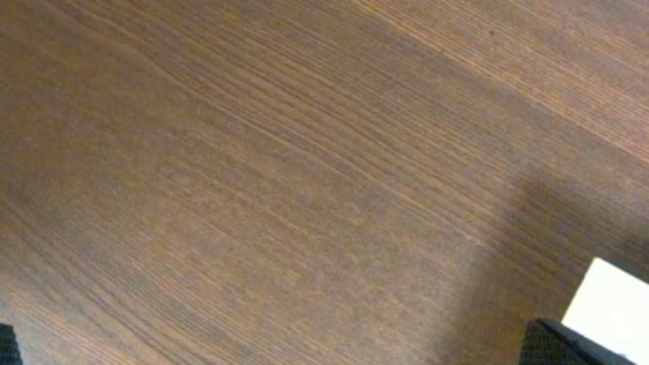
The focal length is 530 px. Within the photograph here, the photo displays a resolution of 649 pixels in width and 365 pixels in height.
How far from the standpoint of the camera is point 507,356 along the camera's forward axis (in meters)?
0.350

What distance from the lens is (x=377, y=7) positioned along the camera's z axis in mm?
365

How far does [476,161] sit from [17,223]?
314 mm

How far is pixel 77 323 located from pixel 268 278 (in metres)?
0.132

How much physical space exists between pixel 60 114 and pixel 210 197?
0.122m

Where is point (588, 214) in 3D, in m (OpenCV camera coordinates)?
(0.170, 0.021, 0.358)

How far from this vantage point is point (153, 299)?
0.344 metres

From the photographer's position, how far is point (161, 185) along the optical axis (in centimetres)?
35.0

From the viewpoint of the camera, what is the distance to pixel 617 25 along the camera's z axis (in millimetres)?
368

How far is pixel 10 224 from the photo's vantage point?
1.131 feet

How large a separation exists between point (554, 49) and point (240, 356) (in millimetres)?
292

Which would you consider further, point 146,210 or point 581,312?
point 146,210

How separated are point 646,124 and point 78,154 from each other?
0.382 m

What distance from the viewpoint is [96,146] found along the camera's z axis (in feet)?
1.151

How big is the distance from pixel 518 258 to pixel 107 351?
276mm

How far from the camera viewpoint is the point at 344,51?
14.24 inches

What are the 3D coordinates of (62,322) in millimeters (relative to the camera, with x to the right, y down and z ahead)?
(-176, 94, 341)

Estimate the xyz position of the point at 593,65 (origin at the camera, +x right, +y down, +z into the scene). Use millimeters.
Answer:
(178, -79, 366)

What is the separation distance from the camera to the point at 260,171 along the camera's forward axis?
1.159ft

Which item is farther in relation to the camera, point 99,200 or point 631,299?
point 99,200
